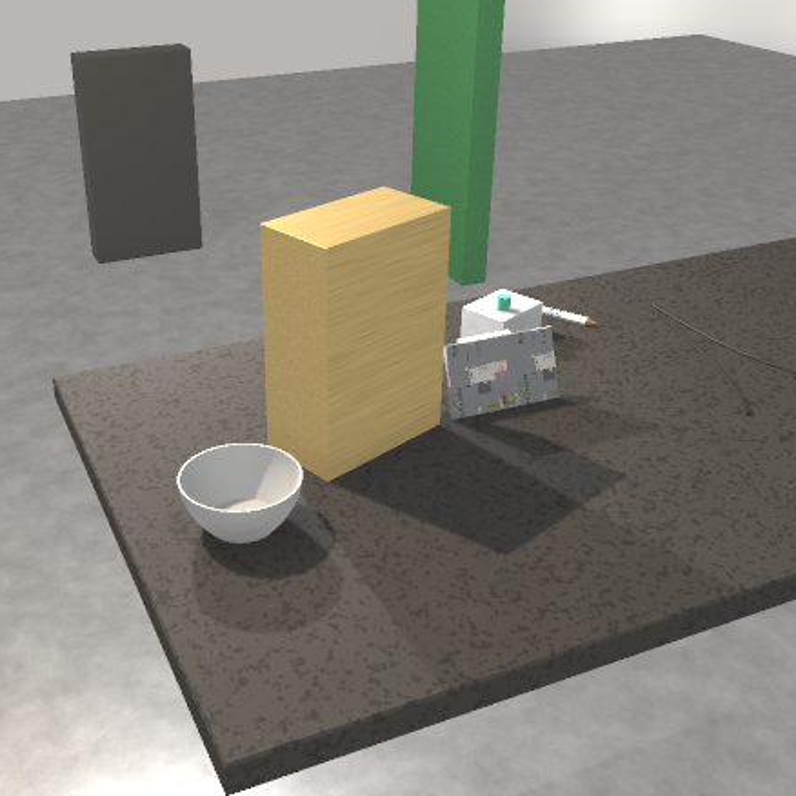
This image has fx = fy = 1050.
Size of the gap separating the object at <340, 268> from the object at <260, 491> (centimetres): 4 cm
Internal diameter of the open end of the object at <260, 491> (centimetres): 10 cm
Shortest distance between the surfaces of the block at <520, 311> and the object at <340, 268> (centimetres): 17 cm
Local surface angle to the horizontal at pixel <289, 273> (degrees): 90°
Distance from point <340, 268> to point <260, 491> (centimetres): 22 cm
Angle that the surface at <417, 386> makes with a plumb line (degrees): 0°
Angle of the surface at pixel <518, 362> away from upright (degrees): 21°
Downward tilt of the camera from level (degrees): 29°
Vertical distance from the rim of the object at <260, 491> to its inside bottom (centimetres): 5 cm
